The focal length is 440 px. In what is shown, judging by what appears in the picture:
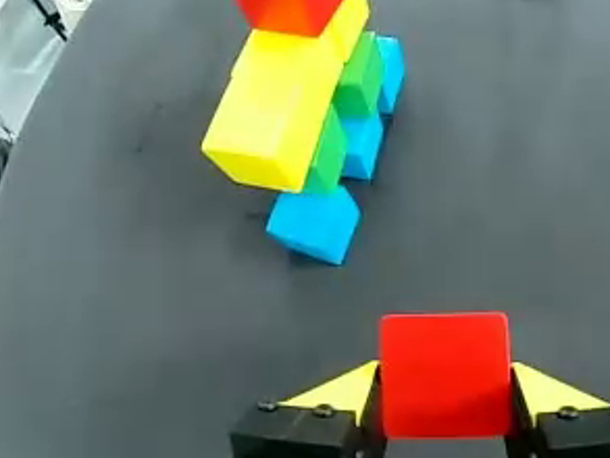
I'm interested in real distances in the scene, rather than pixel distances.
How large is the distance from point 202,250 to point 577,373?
0.674 feet

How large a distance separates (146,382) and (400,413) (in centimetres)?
18.7

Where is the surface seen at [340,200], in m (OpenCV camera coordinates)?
(0.016, -0.013, 0.197)

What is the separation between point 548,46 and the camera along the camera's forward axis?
21.6cm

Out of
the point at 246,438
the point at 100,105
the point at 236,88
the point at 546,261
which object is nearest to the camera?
the point at 246,438

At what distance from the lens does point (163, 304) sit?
9.69 inches

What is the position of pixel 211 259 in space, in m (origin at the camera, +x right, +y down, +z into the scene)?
(-0.053, 0.017, 0.244)

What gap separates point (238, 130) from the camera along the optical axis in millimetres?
149

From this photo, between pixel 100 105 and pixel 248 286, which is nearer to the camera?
pixel 248 286

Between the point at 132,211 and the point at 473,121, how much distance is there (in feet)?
0.712

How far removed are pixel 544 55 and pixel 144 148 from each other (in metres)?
0.264

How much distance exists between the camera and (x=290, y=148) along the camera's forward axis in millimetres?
149

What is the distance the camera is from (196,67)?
0.963 feet

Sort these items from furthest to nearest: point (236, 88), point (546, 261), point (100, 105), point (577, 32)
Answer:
point (100, 105), point (577, 32), point (546, 261), point (236, 88)

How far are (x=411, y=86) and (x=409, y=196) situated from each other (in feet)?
0.223

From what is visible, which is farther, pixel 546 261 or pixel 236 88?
pixel 546 261

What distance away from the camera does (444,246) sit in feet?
0.669

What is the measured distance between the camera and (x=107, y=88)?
0.322m

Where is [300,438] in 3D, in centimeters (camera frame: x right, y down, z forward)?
(-0.3, 3.9, 7.6)

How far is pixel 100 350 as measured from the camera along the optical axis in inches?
9.99

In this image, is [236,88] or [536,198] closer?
[236,88]

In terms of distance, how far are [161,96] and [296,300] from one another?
0.588ft

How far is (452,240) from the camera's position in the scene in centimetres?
20.4
